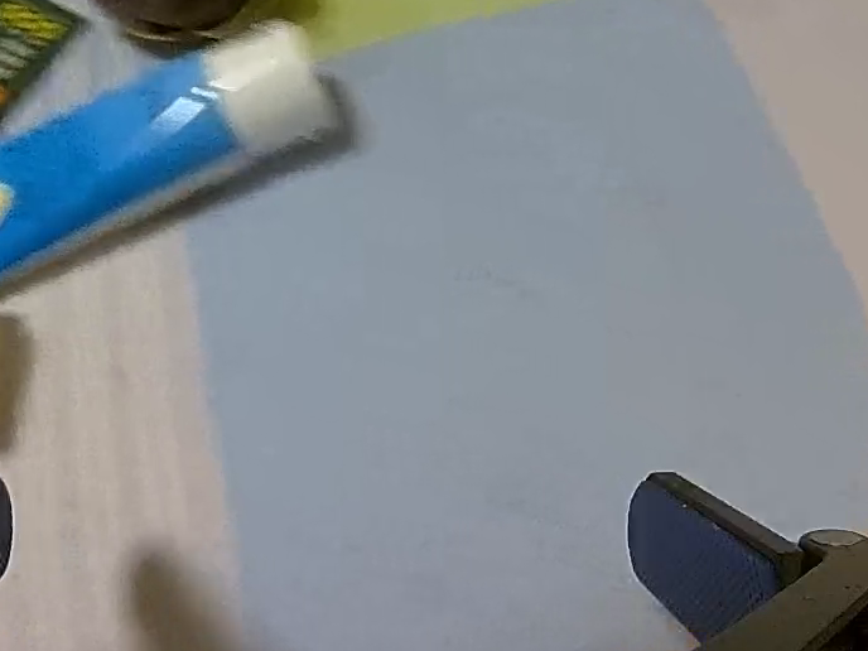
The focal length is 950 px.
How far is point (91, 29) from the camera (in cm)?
26.8
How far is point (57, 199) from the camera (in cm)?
22.1
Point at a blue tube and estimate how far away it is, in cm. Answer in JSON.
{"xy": [165, 135], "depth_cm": 21.8}
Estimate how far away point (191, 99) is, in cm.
21.7
